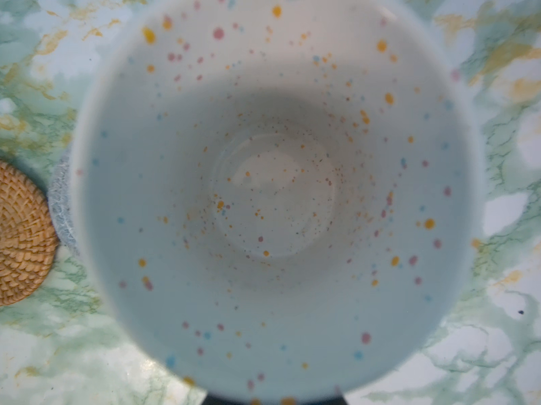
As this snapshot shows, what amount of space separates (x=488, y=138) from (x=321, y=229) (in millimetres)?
136

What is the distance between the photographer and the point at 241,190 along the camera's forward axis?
138 mm

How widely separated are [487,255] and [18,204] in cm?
34.4

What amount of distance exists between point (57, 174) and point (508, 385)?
0.369m

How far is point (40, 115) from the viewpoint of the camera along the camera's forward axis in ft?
0.535

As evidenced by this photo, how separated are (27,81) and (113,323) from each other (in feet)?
0.590

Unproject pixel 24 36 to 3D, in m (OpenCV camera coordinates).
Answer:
(-0.175, -0.111, 0.158)

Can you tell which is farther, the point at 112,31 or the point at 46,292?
the point at 46,292

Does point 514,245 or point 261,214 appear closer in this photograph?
point 261,214

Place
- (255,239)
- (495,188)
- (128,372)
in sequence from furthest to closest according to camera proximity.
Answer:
(128,372) > (495,188) > (255,239)

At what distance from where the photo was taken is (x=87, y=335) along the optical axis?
0.180m

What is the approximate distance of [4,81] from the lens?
0.161 m

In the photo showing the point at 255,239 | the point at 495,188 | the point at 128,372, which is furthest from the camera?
the point at 128,372

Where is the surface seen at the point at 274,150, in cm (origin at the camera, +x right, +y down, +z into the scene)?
(0.3, -2.9, 13.5)

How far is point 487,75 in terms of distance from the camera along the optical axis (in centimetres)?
15.3

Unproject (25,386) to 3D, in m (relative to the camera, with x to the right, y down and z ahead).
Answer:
(-0.198, 0.139, 0.186)

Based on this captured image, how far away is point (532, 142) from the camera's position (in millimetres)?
157

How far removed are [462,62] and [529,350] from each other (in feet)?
0.676

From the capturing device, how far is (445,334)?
17.3 cm

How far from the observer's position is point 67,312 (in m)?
0.178

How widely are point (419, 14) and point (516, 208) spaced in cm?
14.5

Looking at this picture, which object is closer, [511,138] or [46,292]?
[511,138]

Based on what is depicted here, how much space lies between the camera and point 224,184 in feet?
0.448
